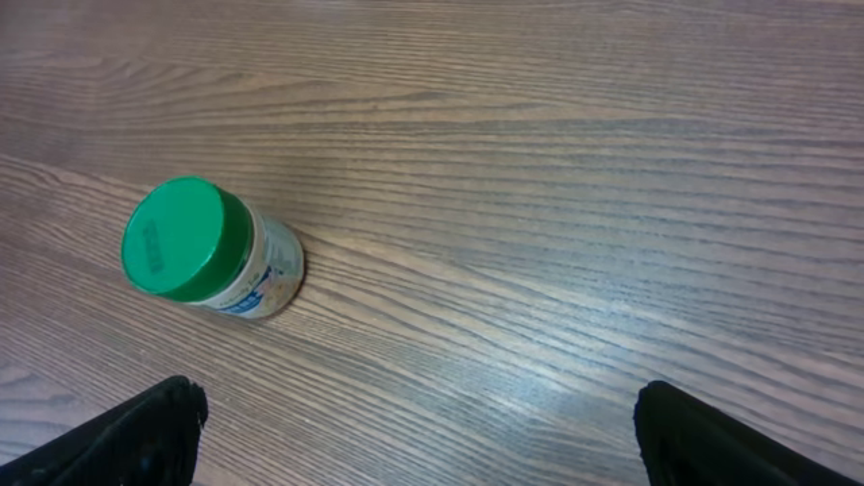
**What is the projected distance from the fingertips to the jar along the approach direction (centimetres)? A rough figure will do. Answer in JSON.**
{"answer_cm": 12}

